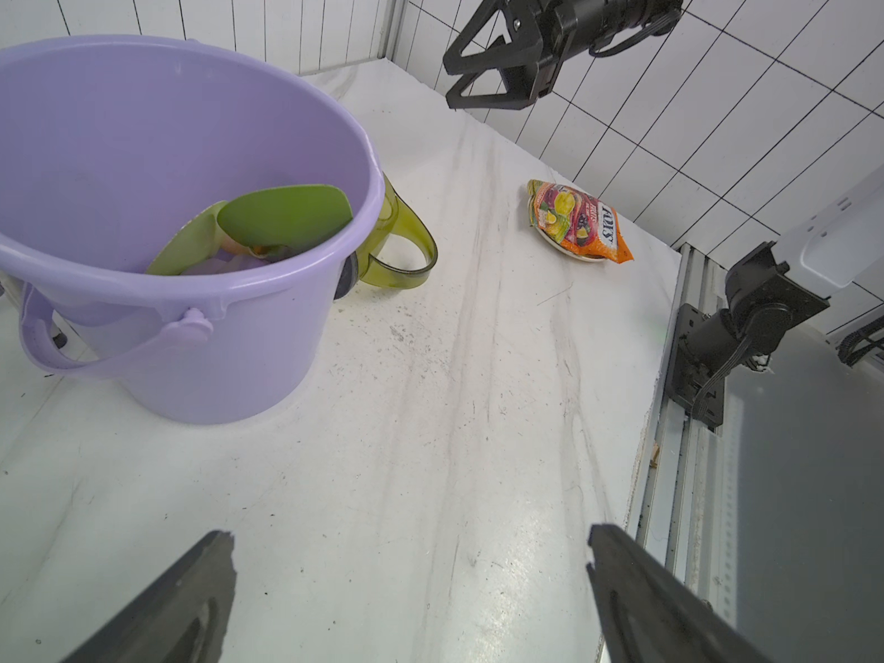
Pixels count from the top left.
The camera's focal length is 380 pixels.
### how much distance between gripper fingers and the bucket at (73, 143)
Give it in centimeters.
27 cm

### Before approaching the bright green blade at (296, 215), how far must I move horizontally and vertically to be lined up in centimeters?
left by 6 cm, then up by 5 cm

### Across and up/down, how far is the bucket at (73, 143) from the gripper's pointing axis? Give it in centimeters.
left by 19 cm, then up by 8 cm

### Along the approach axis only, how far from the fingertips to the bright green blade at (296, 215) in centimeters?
15 cm

